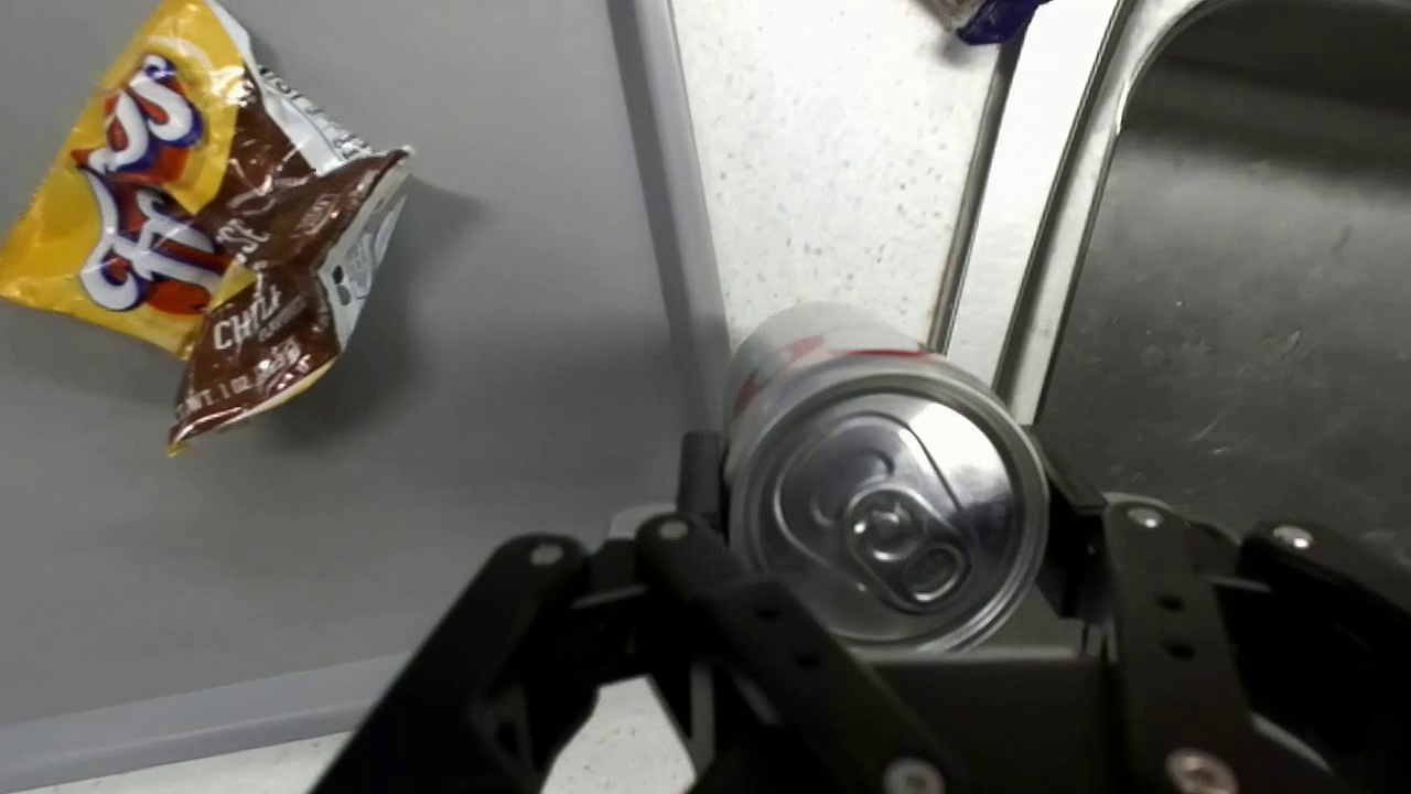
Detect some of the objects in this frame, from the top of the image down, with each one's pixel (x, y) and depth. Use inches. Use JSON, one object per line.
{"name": "yellow brown chip bag", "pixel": [200, 207], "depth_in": 9.0}
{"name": "stainless steel sink", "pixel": [1203, 306], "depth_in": 16.9}
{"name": "gray plastic tray", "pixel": [536, 341], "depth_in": 11.4}

